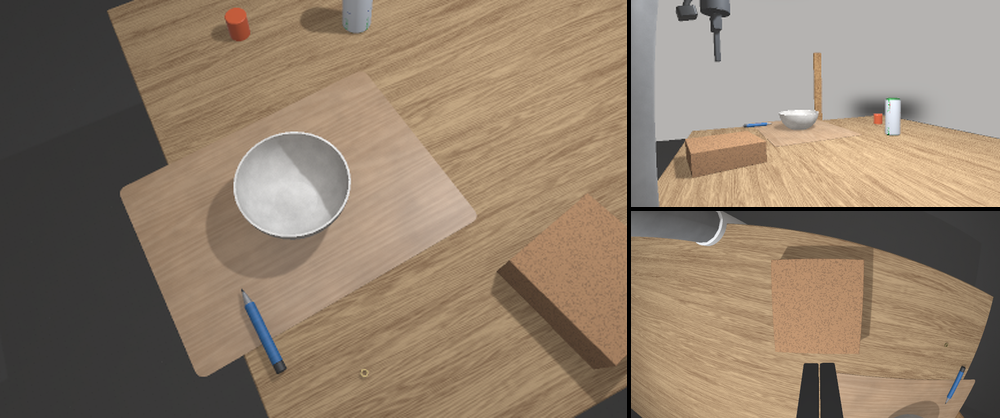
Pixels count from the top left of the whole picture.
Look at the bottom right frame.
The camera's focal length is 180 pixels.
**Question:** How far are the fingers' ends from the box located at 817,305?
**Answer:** approx 0.202 meters

